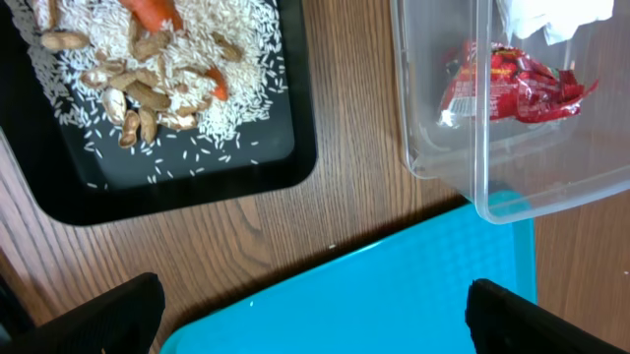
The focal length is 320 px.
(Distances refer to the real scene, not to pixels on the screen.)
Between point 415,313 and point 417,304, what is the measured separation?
0.013 m

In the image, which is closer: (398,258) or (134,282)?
(134,282)

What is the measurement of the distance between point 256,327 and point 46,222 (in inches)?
7.98

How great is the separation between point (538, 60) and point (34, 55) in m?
0.407

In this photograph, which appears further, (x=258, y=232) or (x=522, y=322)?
(x=258, y=232)

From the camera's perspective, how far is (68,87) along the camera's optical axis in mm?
218

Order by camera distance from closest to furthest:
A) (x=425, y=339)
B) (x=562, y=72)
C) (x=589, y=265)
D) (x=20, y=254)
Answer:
(x=20, y=254) < (x=562, y=72) < (x=425, y=339) < (x=589, y=265)

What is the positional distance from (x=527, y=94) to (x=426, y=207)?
0.441 feet

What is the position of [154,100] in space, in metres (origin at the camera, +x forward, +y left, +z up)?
(0.219, 0.112, 0.053)

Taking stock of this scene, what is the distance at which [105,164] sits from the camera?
0.791 ft

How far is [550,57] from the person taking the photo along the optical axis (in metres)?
0.301

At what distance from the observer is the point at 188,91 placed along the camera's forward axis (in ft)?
0.725

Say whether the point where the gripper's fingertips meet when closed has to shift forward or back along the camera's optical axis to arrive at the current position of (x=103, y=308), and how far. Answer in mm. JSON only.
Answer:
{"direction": "back", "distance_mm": 25}

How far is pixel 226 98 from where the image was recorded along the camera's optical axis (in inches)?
9.32

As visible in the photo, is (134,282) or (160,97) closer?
(134,282)

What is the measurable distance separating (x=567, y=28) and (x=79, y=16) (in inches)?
14.09

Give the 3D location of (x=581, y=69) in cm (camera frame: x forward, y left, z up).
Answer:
(31.3, -26.2, 10.8)

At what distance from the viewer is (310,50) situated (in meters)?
0.249

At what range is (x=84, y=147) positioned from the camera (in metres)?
0.234

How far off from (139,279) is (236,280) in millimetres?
227

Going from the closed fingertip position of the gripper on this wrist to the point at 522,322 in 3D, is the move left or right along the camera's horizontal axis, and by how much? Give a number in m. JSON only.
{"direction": "right", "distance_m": 0.047}

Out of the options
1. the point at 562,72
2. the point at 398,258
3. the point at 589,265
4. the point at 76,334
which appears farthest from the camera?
the point at 589,265

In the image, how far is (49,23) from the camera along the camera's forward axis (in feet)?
0.660

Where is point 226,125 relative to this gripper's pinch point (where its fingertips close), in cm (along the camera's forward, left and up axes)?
(15.3, 6.9, 7.5)

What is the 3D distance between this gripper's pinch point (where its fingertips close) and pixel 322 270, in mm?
228

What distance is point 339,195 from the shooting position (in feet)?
0.975

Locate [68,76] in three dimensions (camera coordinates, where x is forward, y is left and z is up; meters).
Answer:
(0.216, 0.170, 0.070)
